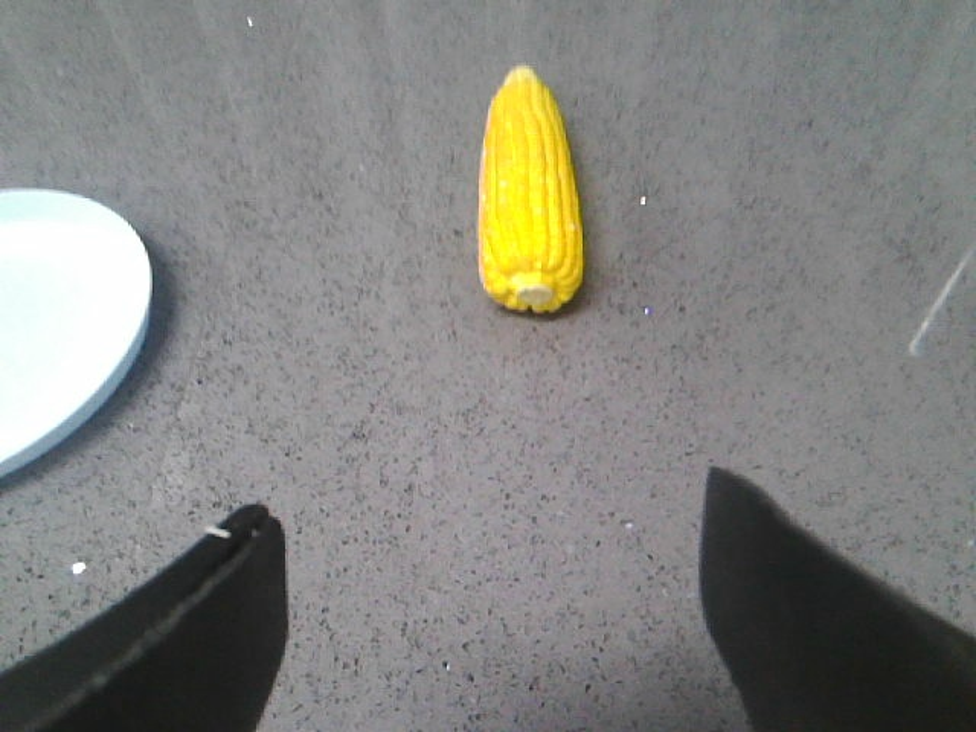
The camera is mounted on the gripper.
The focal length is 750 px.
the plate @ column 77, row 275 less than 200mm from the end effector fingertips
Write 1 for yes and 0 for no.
0
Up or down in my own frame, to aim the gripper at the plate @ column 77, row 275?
down
